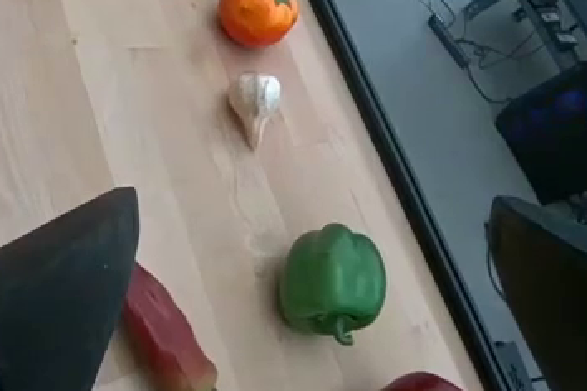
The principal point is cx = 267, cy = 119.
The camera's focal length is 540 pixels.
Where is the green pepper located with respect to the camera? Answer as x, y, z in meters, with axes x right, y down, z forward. (0.043, 0.121, 0.391)
